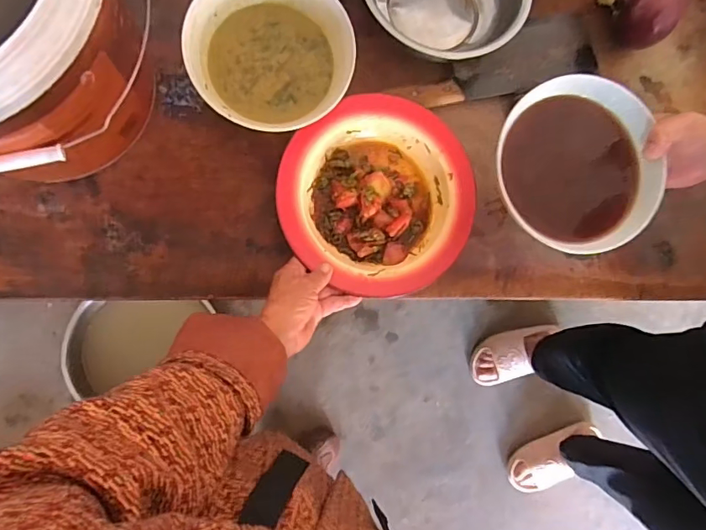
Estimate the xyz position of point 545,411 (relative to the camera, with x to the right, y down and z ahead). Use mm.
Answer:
(492, 374, 1263)

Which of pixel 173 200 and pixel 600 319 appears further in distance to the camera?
pixel 600 319

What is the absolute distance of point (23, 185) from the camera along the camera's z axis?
0.540 m

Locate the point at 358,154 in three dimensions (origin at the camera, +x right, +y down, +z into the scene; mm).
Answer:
(6, -134, 591)

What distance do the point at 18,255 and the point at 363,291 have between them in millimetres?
387

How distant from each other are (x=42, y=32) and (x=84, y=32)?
30mm

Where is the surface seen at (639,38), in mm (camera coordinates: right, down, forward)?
(360, -286, 609)

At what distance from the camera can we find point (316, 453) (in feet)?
3.696

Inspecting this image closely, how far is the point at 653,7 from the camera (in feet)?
1.890

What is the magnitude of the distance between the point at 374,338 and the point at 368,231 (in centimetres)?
67.0

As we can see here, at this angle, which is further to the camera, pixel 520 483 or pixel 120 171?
pixel 520 483

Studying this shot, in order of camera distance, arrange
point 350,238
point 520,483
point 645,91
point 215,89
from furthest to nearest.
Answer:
point 520,483 > point 645,91 > point 350,238 > point 215,89

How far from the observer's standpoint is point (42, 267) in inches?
21.46

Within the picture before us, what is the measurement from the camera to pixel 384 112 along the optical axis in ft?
1.871

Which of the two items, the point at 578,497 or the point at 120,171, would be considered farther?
the point at 578,497

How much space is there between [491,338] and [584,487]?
0.447m

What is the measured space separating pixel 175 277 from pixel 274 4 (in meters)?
0.329

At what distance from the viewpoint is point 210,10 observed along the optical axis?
0.504 meters

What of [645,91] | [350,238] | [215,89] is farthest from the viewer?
[645,91]

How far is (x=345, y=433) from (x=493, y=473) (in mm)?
382

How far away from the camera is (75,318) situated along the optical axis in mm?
1027

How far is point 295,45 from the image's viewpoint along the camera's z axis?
0.535 metres

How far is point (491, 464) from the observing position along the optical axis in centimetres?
122.1
